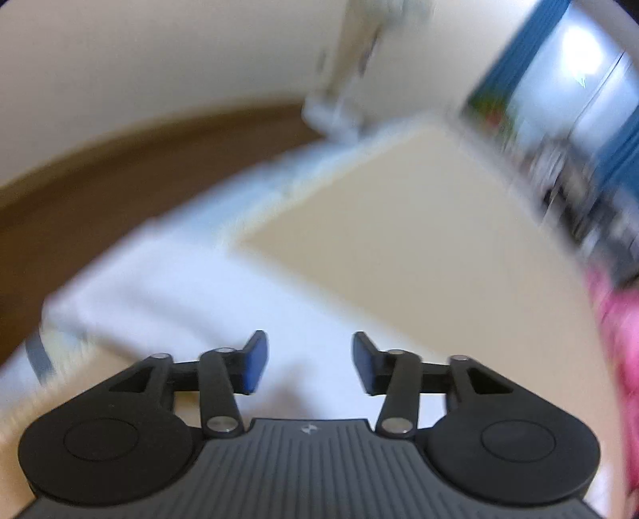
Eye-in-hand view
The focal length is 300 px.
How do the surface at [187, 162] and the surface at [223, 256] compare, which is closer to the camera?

surface at [223, 256]

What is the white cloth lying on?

The white cloth is lying on a beige surface.

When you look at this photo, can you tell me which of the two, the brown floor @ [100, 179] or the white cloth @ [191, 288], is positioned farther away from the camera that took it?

brown floor

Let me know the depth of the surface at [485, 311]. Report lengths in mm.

291

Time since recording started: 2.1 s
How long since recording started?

Recording started 2.1 s ago.

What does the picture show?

A blurry, tilted view of a room shows a black gripper in front of a white cloth on a beige surface, with a brown floor, a pale wall and a window with blue curtains behind.

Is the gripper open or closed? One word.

Open

